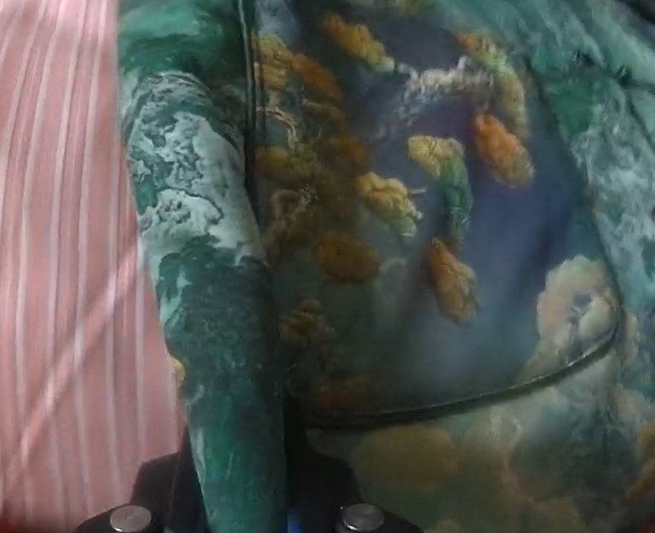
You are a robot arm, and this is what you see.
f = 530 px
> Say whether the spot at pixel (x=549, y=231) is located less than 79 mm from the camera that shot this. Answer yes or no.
No
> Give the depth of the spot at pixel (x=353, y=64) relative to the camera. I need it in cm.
Somewhere near 15.4 cm.
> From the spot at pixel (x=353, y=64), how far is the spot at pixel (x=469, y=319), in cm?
8.1 cm
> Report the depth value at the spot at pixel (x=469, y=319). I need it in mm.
Approximately 132 mm.
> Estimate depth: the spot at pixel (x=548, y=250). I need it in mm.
The depth is 154 mm.
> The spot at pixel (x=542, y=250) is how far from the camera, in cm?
About 15.3 cm.
